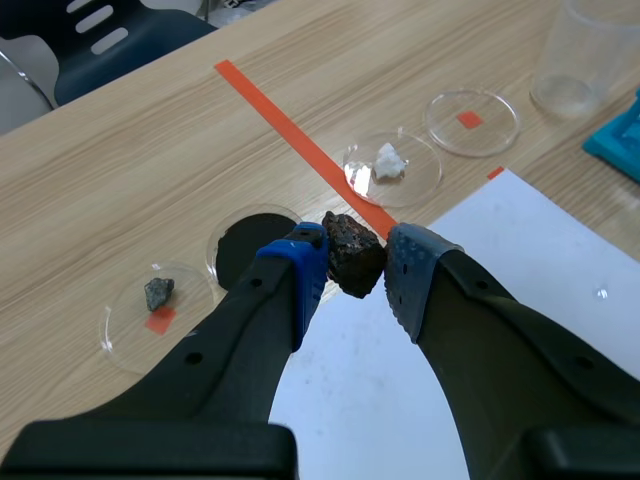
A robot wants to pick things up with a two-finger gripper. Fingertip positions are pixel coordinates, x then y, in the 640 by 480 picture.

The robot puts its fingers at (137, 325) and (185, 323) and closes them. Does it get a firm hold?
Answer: No

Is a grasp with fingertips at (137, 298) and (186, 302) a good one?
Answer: Yes

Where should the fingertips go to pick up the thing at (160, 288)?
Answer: [[141, 321], [186, 276]]

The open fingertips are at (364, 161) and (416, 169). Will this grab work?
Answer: Yes

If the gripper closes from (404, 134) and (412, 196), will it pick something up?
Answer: No

